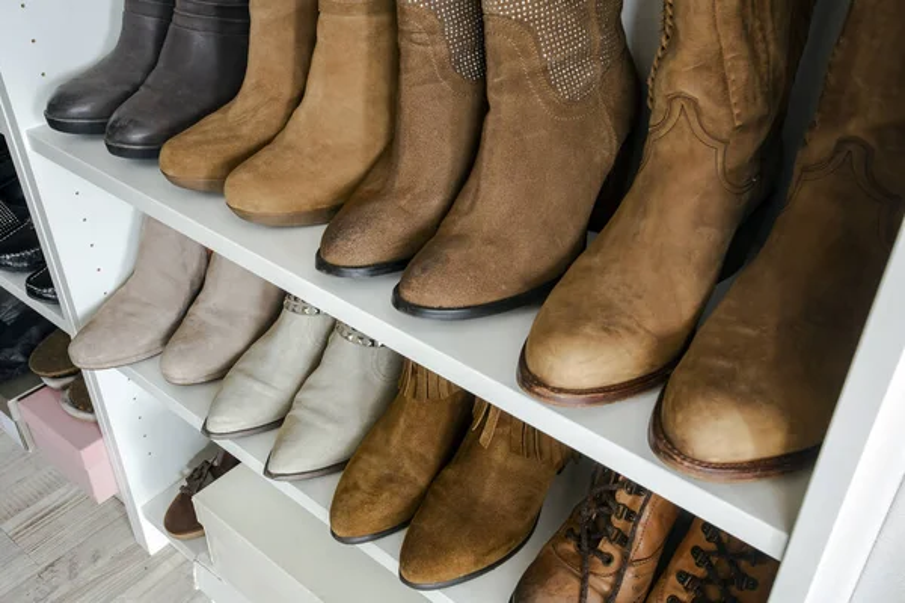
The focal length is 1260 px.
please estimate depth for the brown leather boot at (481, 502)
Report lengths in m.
Around 1.157m.
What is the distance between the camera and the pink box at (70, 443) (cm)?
The depth is 165.5cm.
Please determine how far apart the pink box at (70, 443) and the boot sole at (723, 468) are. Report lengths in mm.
Best guess: 1054mm.
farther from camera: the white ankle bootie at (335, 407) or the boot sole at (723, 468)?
The more distant is the white ankle bootie.
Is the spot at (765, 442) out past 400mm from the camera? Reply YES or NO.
YES
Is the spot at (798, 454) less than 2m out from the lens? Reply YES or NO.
YES
